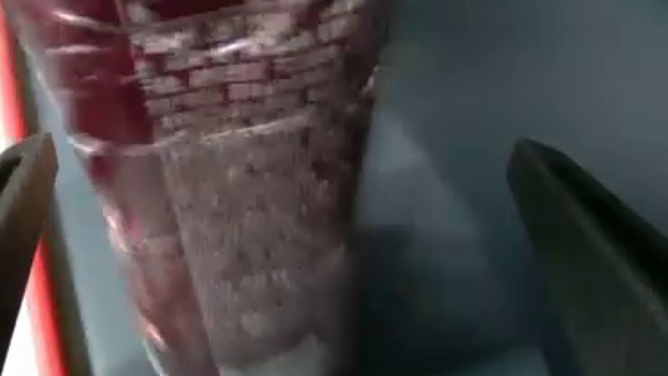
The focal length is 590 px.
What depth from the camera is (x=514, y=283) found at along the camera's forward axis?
21.5 cm

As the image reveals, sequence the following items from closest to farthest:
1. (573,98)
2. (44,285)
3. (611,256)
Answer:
(611,256) < (44,285) < (573,98)

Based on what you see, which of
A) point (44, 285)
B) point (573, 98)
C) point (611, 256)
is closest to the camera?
point (611, 256)

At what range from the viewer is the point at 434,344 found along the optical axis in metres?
0.199

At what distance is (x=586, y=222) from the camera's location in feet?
0.342

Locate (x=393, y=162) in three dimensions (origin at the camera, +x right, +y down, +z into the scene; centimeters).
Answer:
(2.3, -1.0, 24.3)

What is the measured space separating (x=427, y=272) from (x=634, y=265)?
0.395ft

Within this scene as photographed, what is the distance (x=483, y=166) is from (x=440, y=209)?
2.9 centimetres

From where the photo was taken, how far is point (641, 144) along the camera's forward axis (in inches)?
9.98

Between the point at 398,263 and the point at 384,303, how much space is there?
17 millimetres

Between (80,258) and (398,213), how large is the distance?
12.0 centimetres

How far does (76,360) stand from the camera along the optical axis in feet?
0.606

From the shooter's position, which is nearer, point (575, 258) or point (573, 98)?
point (575, 258)

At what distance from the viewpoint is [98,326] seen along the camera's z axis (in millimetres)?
191

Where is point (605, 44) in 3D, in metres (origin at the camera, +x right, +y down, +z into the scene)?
(0.123, -0.067, 0.290)

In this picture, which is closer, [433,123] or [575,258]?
[575,258]

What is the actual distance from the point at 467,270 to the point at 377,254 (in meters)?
0.031

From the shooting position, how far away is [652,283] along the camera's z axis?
94mm

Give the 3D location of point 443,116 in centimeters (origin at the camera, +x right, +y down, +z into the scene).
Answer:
(4.5, -3.1, 25.9)

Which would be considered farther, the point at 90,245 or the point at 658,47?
the point at 658,47

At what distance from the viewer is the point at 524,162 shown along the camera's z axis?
0.123 meters

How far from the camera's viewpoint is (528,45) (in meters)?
0.289

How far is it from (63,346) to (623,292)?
0.545 ft
